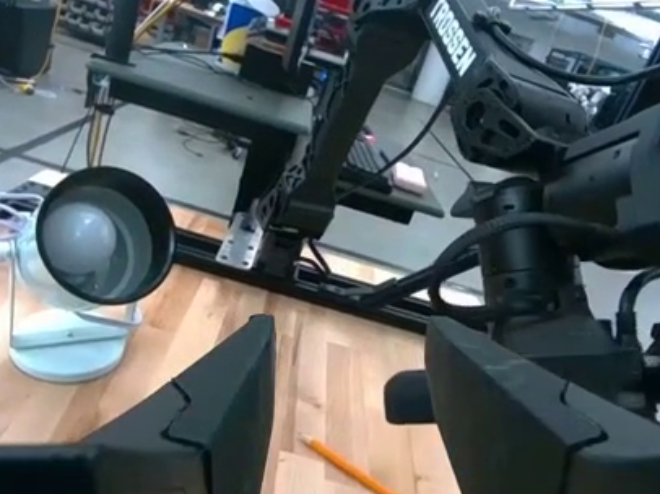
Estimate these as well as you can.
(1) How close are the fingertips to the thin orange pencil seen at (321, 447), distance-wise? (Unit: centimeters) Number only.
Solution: 44.1
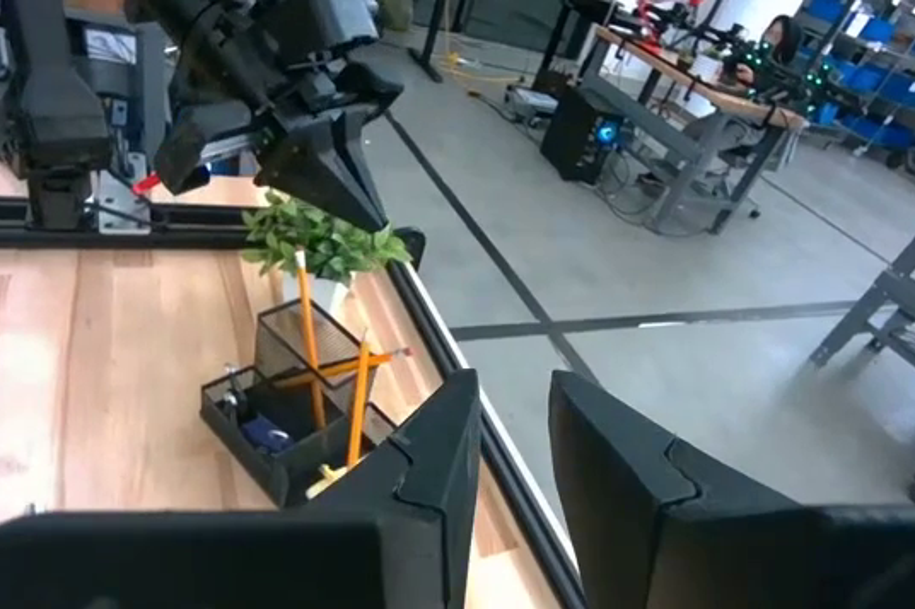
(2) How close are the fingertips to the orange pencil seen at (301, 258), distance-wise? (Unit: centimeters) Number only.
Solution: 42.1
